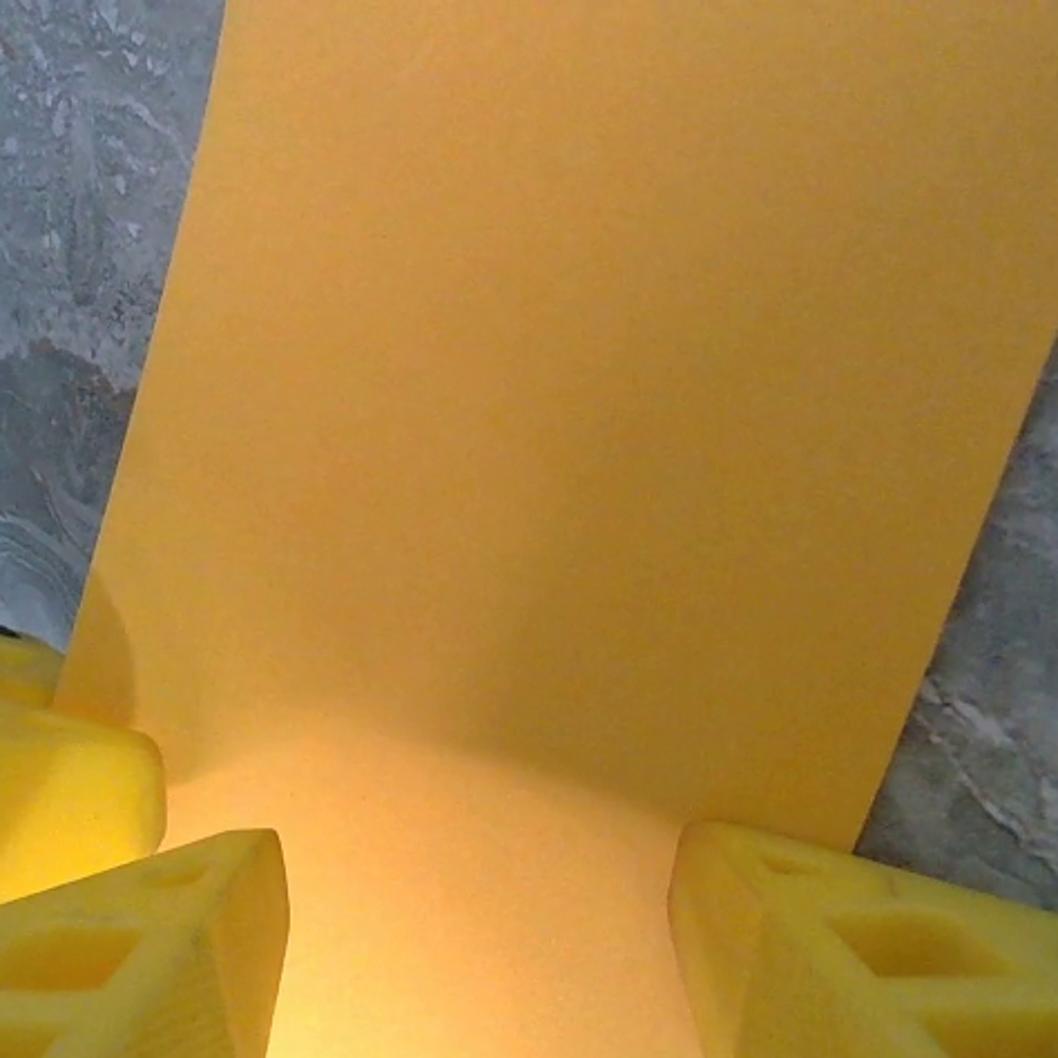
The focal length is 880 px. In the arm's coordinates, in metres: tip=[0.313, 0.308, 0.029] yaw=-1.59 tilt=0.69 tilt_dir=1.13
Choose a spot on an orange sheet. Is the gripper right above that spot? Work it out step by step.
Orange sheet: pixel (603, 340)
Where the gripper would land: (545, 825)
Offset right in the picture ≈ 0.008 m
Offset up in the picture ≈ 0.054 m
Picture right, in the arm's axes = (cos(yaw), sin(yaw)) = (cos(-1.59), sin(-1.59)) = (-0.019, -1.000)
Picture up, in the arm's axes = (-sin(yaw), cos(yaw)) = (1.000, -0.019)
Move = offset right × picture right + offset up × picture up = 0.008 × (-0.019, -1.000) + 0.054 × (1.000, -0.019) = (0.054, -0.009) m
New position = tip + move = (0.313, 0.308) + (0.054, -0.009) = (0.367, 0.299) m
Length of the move = √(0.054² + (-0.009)²) = 0.055 m
Lined up (within 0.02 m)? 0.055 ≥ 0.02, so no
